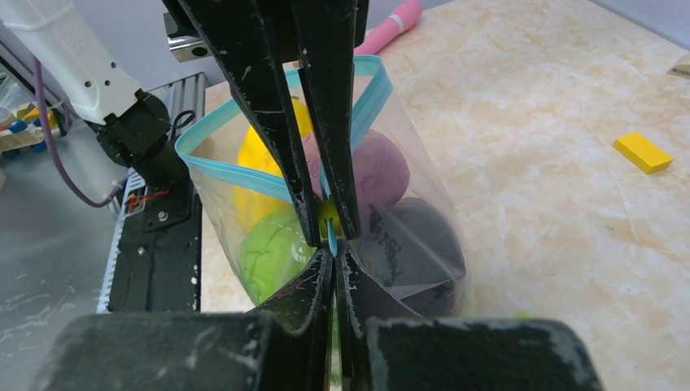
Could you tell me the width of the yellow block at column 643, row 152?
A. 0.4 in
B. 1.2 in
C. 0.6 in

B.

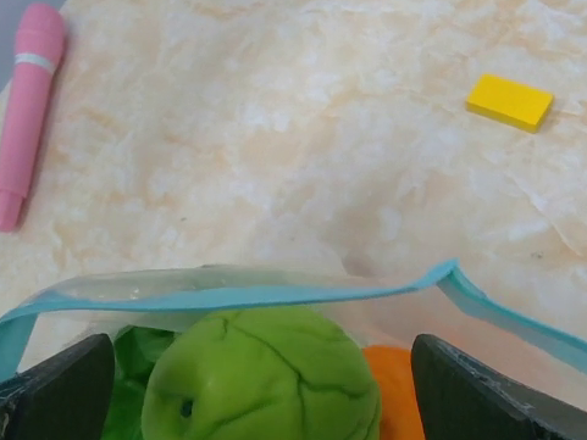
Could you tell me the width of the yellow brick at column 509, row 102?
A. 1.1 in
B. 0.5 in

A.

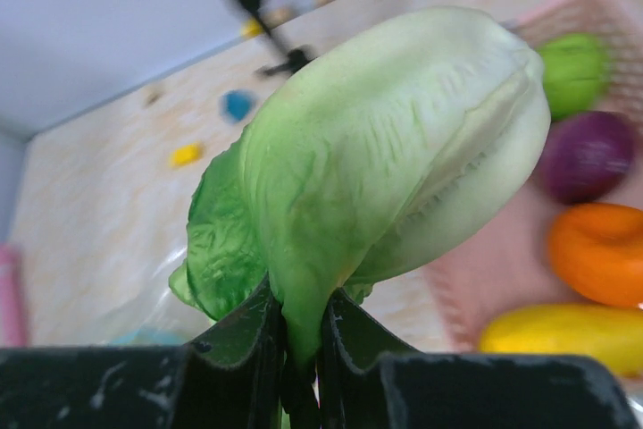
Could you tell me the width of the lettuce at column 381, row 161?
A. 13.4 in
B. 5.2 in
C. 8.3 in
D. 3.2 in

D.

